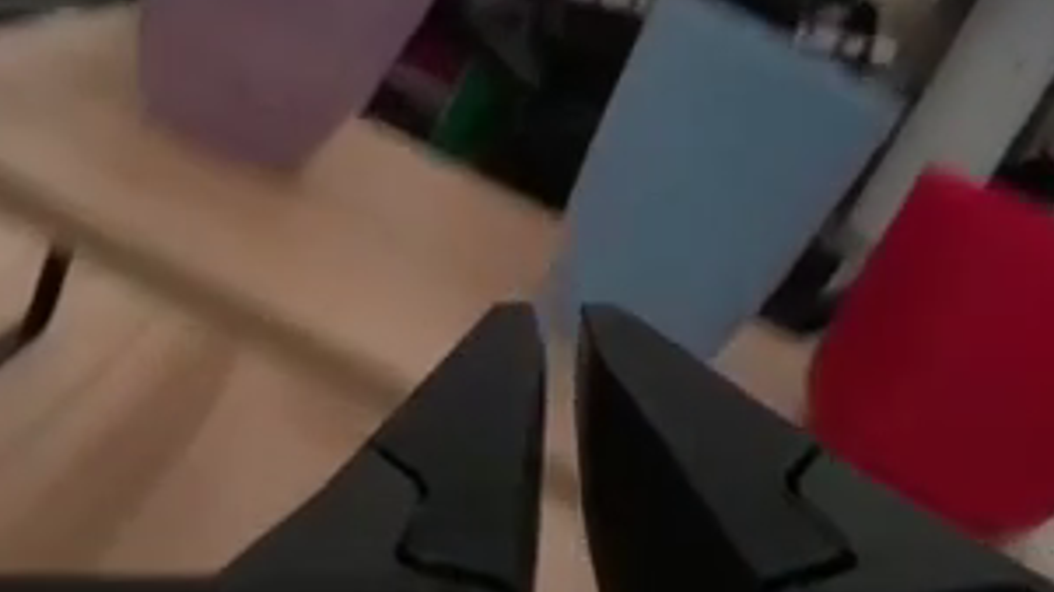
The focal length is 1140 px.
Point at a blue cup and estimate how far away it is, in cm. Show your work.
Position in the image: (740, 127)
Endpoints: (594, 145), (801, 249)
Size in pixels = √((801 − 594)² + (249 − 145)²) = 232 px
Physical size ≈ 6.8 cm
Depth = focal length × physical size / size in pixels = 1140 × 6.8 / 232 = 33.4 cm
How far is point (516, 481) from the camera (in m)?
0.070
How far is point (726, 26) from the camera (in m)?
0.318
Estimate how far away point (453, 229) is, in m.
0.370
